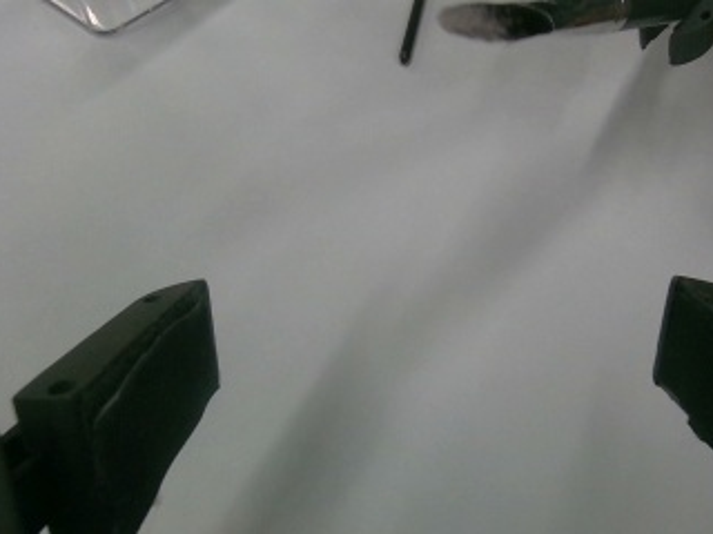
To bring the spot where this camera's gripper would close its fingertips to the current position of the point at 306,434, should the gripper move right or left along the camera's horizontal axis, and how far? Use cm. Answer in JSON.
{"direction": "left", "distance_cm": 3.3}

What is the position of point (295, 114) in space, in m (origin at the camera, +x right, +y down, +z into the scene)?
(-0.027, -0.067, 0.215)

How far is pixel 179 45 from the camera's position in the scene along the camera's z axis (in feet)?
0.754

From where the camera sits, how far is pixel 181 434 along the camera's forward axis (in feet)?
0.264

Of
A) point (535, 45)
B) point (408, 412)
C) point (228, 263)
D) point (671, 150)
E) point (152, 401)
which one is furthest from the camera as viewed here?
point (535, 45)

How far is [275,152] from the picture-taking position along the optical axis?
205 millimetres

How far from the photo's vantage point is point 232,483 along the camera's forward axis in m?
0.146

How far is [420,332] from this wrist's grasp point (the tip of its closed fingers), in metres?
0.062

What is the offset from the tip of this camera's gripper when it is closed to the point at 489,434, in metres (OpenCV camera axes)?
(0.027, 0.048, 0.044)

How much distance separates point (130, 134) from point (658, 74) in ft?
0.866

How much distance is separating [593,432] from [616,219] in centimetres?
9.4

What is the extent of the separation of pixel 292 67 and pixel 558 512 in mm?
211

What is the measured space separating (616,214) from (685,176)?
4.7cm

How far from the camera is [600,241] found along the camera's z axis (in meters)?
0.195

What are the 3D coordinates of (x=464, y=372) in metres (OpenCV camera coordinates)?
(0.038, 0.037, 0.166)

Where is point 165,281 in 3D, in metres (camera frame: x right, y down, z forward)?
(-0.067, 0.005, 0.175)

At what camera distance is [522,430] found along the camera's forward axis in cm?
15.8

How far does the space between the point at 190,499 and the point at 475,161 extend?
167 millimetres

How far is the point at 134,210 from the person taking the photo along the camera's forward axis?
0.187m

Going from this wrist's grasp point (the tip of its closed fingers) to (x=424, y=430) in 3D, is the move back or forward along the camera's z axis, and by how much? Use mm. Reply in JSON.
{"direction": "forward", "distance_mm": 44}

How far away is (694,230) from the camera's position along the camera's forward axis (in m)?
0.202

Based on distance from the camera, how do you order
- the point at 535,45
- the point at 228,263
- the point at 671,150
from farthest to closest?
the point at 535,45, the point at 671,150, the point at 228,263

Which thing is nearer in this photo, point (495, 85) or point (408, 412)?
point (408, 412)

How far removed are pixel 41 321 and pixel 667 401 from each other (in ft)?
0.712

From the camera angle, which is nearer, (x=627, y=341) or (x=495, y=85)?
(x=627, y=341)

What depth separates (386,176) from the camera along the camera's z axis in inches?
8.00

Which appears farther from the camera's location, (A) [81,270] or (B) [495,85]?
(B) [495,85]
